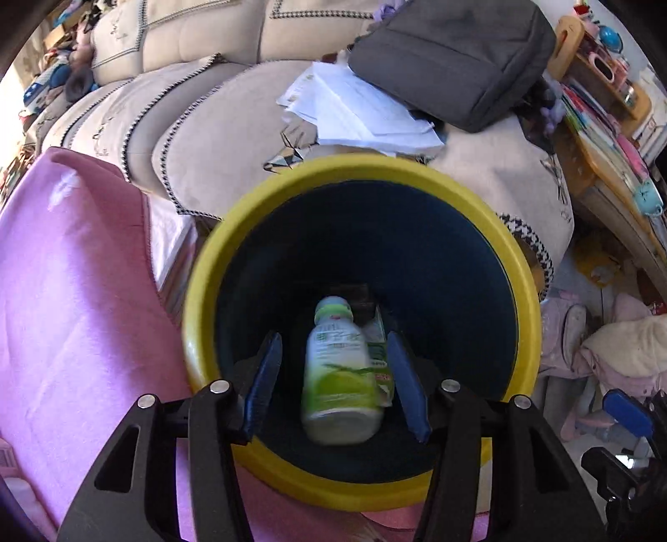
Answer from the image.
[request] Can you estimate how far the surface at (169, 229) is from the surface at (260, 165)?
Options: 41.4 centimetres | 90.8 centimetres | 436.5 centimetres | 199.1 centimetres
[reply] 41.4 centimetres
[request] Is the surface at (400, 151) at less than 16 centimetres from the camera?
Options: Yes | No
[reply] No
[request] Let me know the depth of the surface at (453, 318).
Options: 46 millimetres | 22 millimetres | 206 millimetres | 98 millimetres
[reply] 206 millimetres
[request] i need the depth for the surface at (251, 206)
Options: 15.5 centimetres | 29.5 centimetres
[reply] 15.5 centimetres
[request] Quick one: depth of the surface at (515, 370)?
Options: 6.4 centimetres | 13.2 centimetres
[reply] 13.2 centimetres
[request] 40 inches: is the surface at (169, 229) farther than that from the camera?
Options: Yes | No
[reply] No
